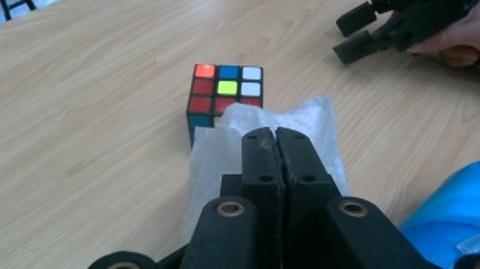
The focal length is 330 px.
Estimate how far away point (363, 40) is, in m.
0.330
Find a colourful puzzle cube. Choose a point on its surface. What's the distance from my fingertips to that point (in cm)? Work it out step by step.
Where the fingertips would meet: pixel (269, 167), depth ≈ 11.4 cm
Colourful puzzle cube: pixel (227, 84), depth ≈ 25.9 cm
Ahead = object depth − fingertip depth = 25.9 − 11.4 = 14.5 cm
Right of the fingertips ≈ -2.1 cm
Down from the fingertips ≈ -5.5 cm
Distance = √(ahead² + right² + down²) = √(14.5² + (-2.1)² + (-5.5)²) = 15.6 cm
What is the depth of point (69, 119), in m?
0.308
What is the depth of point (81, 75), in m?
0.345
